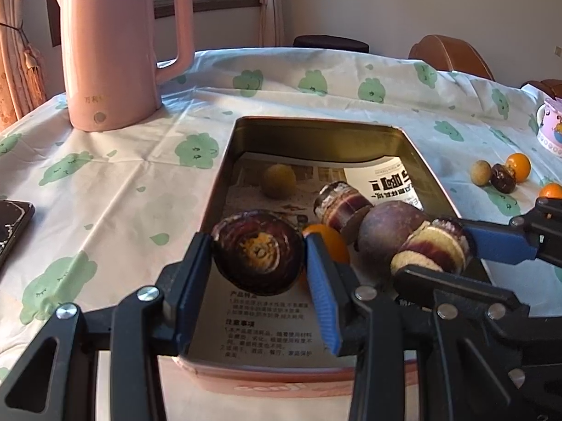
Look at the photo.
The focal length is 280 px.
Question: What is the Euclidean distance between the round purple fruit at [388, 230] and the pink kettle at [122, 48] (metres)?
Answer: 0.335 m

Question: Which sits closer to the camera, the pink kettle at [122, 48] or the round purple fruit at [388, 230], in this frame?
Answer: the round purple fruit

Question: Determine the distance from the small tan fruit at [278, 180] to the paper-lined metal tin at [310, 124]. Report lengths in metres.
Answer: 0.063 m

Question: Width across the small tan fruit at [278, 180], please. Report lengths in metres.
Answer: 0.027 m

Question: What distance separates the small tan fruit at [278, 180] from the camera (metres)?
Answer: 0.209 m

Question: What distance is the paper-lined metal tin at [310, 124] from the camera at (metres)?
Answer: 0.237 m

